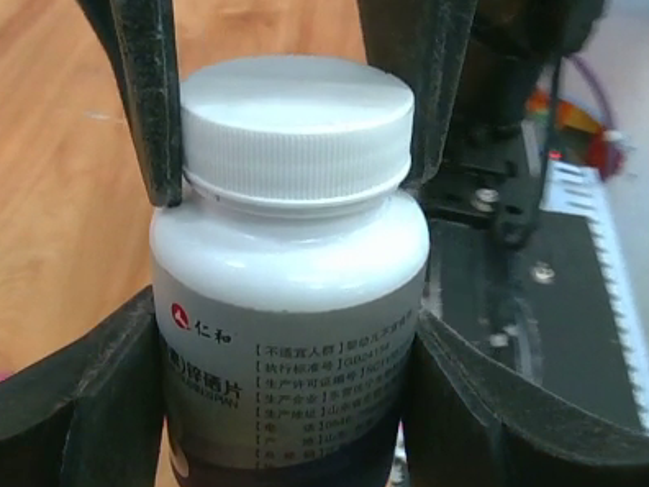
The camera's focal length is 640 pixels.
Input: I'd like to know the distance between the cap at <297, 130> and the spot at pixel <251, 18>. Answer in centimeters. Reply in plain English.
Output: ~39.3 cm
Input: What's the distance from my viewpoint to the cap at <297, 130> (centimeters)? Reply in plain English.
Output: Somewhere near 8.7 cm.
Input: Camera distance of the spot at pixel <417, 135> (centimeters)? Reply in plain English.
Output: Looks like 10.9 cm.
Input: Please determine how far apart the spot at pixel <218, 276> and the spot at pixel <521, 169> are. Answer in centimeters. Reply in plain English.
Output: Just about 32.4 cm.
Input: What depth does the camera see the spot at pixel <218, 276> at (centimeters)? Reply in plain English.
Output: That's 9.5 cm.
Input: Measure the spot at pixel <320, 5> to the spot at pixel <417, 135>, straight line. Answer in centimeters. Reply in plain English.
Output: It's about 40.5 cm.
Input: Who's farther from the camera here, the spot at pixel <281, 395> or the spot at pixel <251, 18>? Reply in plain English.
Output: The spot at pixel <251, 18> is more distant.
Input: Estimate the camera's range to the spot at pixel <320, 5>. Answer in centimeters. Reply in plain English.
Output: Roughly 48.0 cm.
